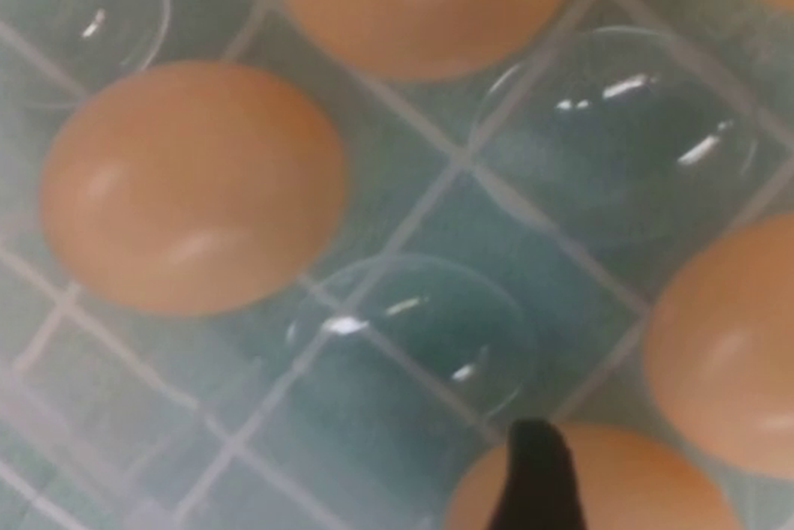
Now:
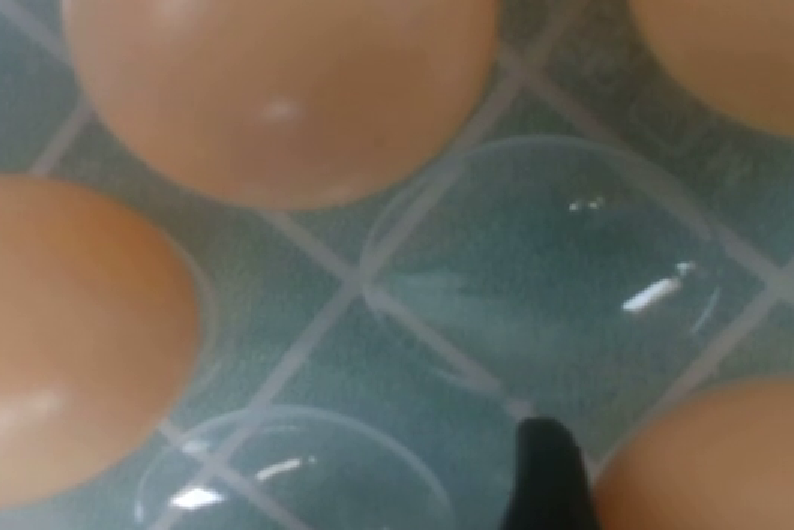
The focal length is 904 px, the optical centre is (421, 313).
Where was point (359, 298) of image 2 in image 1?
[465, 171]
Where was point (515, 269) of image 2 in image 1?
[590, 143]
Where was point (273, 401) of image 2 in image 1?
[395, 256]
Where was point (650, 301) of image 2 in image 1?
[698, 164]
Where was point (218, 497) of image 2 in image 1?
[349, 336]
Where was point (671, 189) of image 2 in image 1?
[716, 75]
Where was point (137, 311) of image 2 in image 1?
[310, 160]
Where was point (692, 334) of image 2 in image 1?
[732, 193]
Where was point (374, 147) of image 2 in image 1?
[496, 23]
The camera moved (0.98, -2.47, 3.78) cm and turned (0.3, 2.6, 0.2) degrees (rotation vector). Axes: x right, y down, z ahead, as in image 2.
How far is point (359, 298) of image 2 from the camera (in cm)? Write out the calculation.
Match in image 1: (465, 171)
Lens distortion: small
Without the rotation = (465, 171) rotated by (-0.3, -2.6, -0.2) degrees = (423, 176)
Disparity in y = 176 - 298 = -122 px
Pixels from centre = 176 - 313 = -137 px
Depth = (focal length · move down - pixels from centre · move ahead) / disparity = (904 · (-2.47) - (-137) · 3.78) / (-122) = (-2232.88 - (-517.86)) / (-122) = -1715.02 / (-122) = 14.1 cm
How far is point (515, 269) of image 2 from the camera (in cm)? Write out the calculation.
Match in image 1: (590, 143)
Lens distortion: small
Without the rotation = (590, 143) rotated by (-0.3, -2.6, -0.2) degrees = (547, 149)
Disparity in y = 149 - 269 = -120 px
Pixels from centre = 149 - 313 = -164 px
Depth = (focal length · move down - pixels from centre · move ahead) / disparity = (904 · (-2.47) - (-164) · 3.78) / (-120) = (-2232.88 - (-619.92)) / (-120) = -1612.96 / (-120) = 13.4 cm
